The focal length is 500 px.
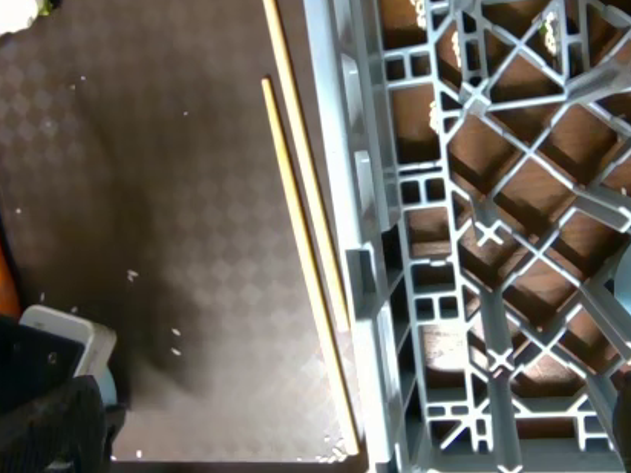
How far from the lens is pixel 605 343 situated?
0.26 meters

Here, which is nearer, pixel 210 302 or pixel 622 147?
pixel 622 147

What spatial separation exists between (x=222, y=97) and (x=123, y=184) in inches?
3.55

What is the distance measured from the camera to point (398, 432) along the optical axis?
232 mm

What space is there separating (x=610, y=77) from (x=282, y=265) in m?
0.20

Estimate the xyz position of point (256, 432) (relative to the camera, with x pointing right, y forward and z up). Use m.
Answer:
(-0.039, 0.342, -0.133)

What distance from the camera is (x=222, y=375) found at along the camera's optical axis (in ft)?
1.12

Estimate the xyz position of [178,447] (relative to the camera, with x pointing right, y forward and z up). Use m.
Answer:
(-0.096, 0.363, -0.150)

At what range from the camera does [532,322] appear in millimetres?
277

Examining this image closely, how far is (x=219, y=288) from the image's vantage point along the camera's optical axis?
329mm

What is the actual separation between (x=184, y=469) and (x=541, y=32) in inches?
14.26

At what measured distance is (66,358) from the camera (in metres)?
0.26

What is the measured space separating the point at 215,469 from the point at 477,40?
324mm

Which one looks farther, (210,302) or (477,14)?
(210,302)

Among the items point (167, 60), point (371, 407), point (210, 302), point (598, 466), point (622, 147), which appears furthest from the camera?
point (210, 302)

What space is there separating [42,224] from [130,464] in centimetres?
18.5

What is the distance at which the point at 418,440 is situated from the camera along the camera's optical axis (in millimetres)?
275

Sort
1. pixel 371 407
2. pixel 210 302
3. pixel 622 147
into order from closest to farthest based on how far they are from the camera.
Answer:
pixel 371 407
pixel 622 147
pixel 210 302

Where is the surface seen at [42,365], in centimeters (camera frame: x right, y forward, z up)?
(-13.5, 26.0, -6.4)

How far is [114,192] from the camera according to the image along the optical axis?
337mm

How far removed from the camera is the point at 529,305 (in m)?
0.28

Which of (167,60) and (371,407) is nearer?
(371,407)

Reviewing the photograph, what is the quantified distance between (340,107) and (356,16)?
0.06 m
